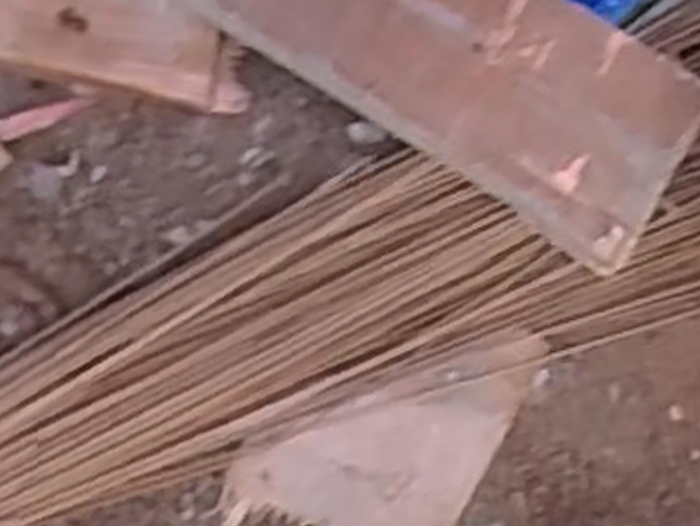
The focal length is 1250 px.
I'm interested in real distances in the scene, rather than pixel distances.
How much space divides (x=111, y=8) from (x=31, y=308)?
141 millimetres

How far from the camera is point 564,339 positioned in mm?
569

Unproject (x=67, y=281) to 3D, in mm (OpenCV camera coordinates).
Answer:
(-128, 9, 585)

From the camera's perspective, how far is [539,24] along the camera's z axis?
53.1 cm

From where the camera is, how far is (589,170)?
522mm

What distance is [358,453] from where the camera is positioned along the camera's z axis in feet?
1.87

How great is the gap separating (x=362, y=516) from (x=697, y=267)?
192 mm

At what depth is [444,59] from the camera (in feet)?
1.74

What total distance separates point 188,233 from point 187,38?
0.09 m

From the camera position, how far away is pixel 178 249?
22.87 inches

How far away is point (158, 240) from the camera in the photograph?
1.927ft

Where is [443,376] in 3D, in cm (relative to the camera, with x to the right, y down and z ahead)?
(4.3, 5.2, 57.2)

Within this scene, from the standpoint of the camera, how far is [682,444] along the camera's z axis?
1.894 feet

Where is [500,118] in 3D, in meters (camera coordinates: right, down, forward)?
(0.064, -0.061, 0.525)

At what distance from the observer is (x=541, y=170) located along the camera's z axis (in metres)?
0.53
